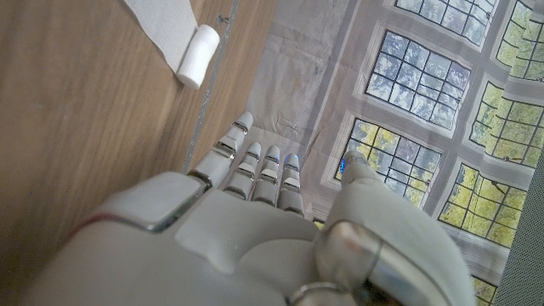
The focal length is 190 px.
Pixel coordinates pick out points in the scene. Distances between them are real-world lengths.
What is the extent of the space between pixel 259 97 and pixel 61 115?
1.495 feet

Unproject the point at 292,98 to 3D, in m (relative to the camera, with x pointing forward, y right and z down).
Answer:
(0.519, 0.048, -0.156)

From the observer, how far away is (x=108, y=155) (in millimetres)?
132

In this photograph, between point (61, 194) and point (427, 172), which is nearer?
point (61, 194)

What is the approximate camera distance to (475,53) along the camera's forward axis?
53.1 cm

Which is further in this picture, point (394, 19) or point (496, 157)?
point (496, 157)

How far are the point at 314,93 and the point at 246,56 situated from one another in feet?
0.703

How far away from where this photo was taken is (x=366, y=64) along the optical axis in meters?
0.511

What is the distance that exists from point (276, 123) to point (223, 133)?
0.567ft

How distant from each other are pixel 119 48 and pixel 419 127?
64.5cm

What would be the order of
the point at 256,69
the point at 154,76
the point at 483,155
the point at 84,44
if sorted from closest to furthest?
1. the point at 84,44
2. the point at 154,76
3. the point at 256,69
4. the point at 483,155

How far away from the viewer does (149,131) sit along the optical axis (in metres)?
0.166

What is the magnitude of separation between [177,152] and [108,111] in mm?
108

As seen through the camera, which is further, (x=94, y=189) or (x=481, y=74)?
(x=481, y=74)

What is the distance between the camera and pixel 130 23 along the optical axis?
11.8cm

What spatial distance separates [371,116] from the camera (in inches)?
20.28

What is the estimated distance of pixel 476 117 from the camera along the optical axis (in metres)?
0.546

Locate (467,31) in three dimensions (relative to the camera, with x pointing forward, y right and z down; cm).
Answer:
(52.4, 53.4, -32.9)

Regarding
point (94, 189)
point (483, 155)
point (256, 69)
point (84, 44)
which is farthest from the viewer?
point (483, 155)

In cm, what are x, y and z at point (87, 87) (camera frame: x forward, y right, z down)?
(10.5, -10.4, -3.7)

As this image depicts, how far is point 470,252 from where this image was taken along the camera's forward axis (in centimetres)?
58.3

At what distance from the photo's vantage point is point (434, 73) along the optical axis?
0.523m

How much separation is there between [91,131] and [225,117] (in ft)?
0.881
